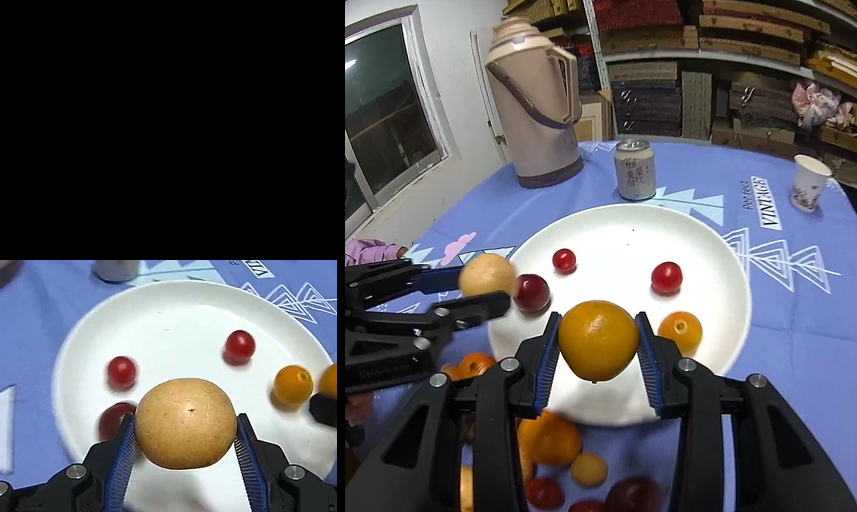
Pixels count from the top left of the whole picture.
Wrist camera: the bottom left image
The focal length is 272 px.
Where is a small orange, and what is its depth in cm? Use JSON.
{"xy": [293, 386], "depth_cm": 21.9}
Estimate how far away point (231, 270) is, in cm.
41.5
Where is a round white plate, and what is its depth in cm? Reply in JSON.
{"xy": [185, 316], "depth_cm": 30.5}
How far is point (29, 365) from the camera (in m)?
0.24
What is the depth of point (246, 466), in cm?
9.5
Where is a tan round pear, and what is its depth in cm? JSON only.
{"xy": [185, 424], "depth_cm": 10.1}
